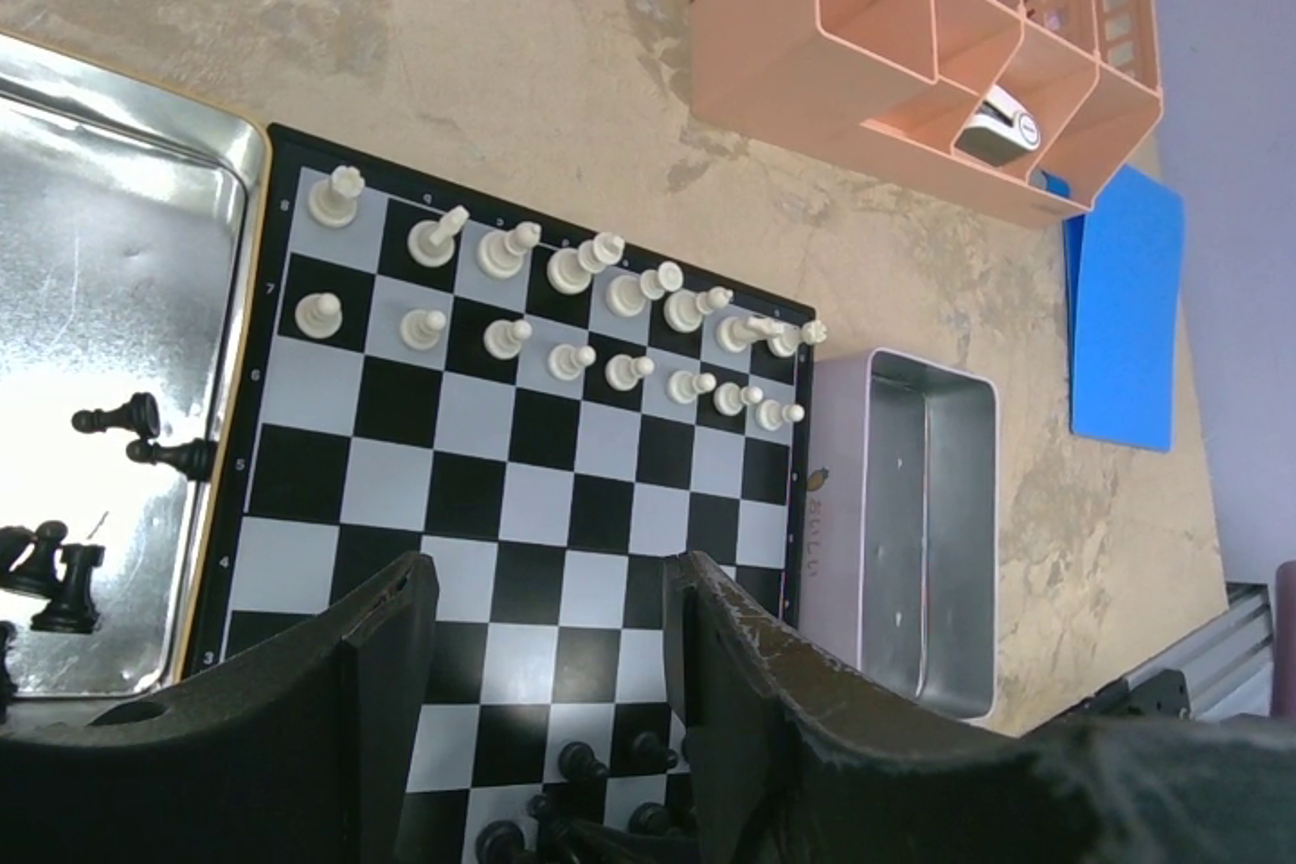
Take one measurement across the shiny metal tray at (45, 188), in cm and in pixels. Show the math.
Real size ≈ 20.2 cm
Edge pixels: (46, 51), (46, 693)
Size in the image = 693 - 51 = 642 px
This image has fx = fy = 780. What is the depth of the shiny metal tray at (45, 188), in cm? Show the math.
Distance = focal length · real size / size in the image = 780 · 20.2 / 642 = 24.5 cm
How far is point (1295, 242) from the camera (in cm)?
66.6
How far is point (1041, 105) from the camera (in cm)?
47.7
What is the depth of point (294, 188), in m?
0.280
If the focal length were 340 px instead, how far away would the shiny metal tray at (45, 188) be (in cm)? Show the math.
Distance = focal length · real size / size in the image = 340 · 20.2 / 642 = 10.7 cm
